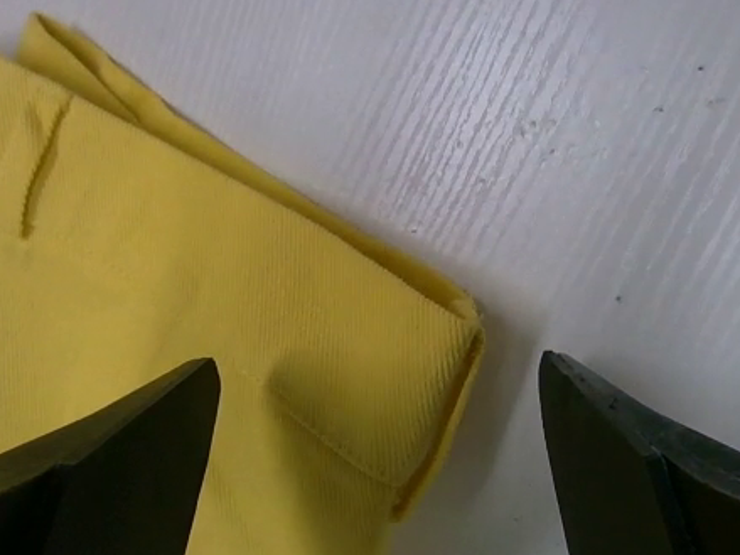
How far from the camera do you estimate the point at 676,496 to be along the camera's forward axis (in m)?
0.076

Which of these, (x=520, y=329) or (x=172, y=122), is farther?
(x=172, y=122)

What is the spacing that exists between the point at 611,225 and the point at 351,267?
0.212 ft

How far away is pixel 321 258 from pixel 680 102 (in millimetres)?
94

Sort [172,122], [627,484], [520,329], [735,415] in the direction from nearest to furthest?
[627,484] < [735,415] < [520,329] < [172,122]

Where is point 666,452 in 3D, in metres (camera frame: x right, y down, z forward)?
(0.040, 0.023, 0.086)

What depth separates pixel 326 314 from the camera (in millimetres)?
167

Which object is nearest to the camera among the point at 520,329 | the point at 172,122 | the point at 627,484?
the point at 627,484

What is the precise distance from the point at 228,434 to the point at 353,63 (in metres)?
0.107

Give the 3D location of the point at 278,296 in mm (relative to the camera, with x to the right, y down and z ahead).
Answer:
(-23, 5, 173)

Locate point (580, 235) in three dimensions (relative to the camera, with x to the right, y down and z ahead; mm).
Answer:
(53, -10, 164)

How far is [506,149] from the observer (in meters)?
0.171

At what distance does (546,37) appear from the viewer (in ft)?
0.538

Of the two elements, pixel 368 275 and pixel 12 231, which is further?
pixel 12 231

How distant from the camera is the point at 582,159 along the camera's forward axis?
162mm

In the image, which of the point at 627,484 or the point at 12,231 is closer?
the point at 627,484

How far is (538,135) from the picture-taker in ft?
0.546

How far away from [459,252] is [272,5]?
92 millimetres

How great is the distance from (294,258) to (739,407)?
0.372 feet

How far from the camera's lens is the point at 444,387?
15.6 cm

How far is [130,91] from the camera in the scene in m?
0.214

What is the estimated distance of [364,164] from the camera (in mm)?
189

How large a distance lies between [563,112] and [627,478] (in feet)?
0.331
